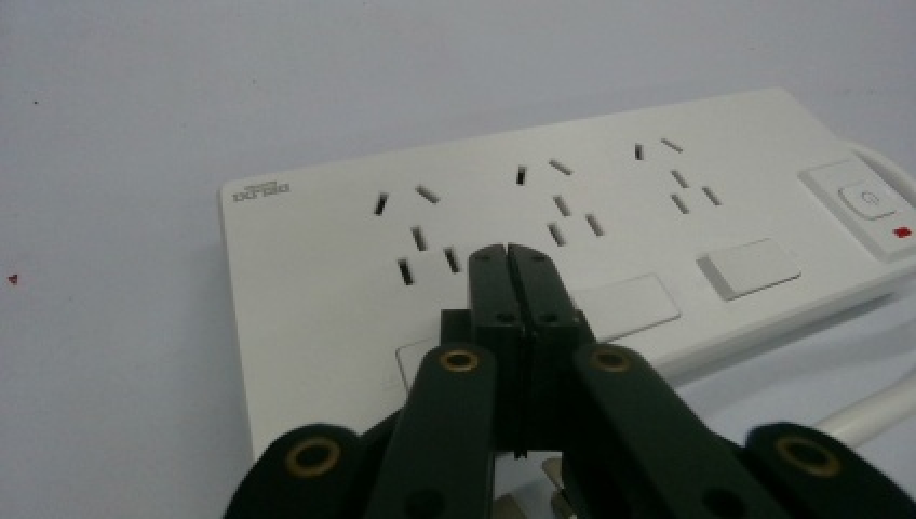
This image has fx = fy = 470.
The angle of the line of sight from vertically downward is 34°.
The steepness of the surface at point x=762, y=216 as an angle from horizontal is 1°.
